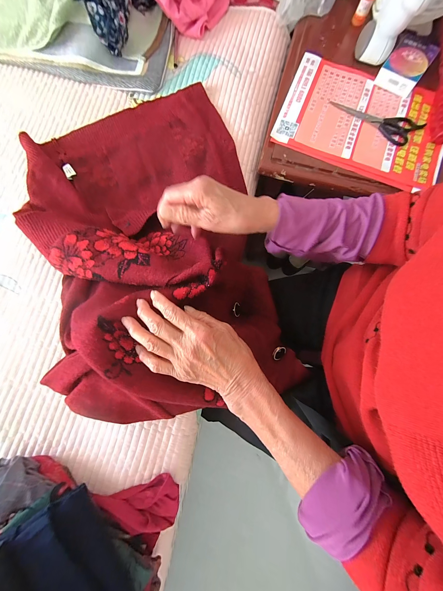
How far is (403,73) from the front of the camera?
40.1 centimetres

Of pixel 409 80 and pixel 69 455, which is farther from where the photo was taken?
pixel 409 80

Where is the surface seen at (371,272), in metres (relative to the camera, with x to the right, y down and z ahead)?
(0.211, -0.032, 0.315)

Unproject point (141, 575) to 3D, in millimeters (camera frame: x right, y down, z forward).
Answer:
(-89, 312, 250)

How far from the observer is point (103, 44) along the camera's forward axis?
0.407 m

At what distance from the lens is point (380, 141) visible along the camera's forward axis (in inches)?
15.88

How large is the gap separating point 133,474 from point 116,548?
0.068 metres

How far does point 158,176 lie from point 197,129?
11.3cm

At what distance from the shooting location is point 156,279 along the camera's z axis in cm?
28.0

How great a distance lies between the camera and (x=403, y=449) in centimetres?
17.3

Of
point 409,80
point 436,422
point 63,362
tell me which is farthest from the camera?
point 409,80

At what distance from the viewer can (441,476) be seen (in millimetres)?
148

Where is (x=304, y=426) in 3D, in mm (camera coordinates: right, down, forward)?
(88, 138, 238)

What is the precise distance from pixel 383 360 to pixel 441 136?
434 mm

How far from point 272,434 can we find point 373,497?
0.291 feet

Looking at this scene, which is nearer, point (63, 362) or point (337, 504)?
point (337, 504)

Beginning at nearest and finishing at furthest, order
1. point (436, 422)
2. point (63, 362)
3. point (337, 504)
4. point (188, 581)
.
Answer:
point (436, 422), point (337, 504), point (63, 362), point (188, 581)

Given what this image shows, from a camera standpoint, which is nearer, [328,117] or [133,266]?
[133,266]

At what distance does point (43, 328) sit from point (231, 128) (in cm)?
46.7

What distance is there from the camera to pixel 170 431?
0.331 m

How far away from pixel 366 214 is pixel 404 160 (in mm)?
236

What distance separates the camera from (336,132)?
402mm

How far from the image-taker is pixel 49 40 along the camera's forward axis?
1.370ft
